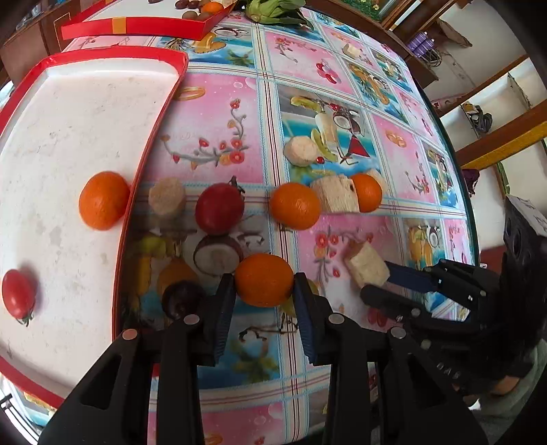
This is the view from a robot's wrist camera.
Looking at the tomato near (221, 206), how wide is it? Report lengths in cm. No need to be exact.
3

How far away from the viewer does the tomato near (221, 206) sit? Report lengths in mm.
122

